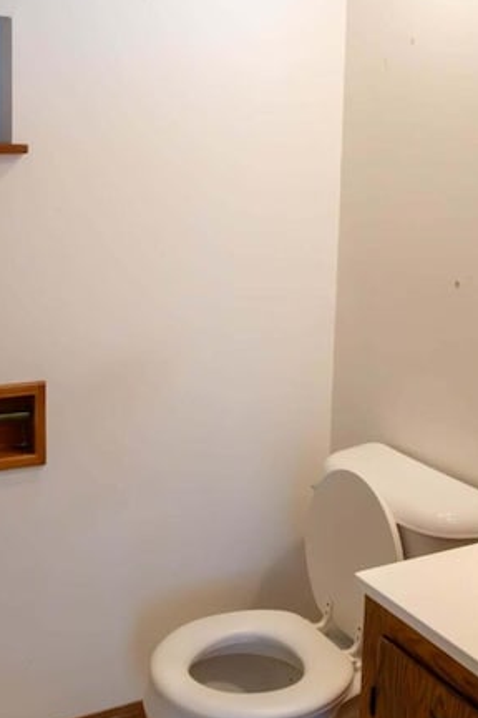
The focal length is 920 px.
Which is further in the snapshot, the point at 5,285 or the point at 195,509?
the point at 195,509

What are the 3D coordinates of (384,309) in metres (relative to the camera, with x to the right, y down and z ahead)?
(0.36, -0.13, 2.30)

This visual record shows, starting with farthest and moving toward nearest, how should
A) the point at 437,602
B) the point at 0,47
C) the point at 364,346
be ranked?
the point at 364,346 > the point at 0,47 > the point at 437,602

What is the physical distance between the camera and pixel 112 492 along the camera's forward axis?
2.28 meters

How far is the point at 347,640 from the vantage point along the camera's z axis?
7.12 feet

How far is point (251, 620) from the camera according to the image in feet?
7.11

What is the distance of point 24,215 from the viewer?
2017 millimetres

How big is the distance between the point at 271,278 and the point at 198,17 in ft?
2.23

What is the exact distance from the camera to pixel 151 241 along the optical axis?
2.19 m

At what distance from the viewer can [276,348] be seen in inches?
95.7

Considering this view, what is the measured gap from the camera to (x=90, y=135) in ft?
6.72

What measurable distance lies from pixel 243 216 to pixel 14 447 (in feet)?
2.59

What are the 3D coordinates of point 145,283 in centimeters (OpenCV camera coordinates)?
(-23, -19, 220)

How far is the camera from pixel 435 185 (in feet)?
6.82

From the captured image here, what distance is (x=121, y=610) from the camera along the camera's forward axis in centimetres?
237

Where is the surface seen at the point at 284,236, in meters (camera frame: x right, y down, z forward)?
(0.12, -0.32, 2.36)

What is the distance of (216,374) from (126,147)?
2.06 ft

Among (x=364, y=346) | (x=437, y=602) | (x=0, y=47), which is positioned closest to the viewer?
(x=437, y=602)

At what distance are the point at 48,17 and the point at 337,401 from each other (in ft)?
4.08

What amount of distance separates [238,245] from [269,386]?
0.39 m

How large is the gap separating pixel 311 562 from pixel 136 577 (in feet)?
1.49

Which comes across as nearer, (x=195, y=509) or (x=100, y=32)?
(x=100, y=32)
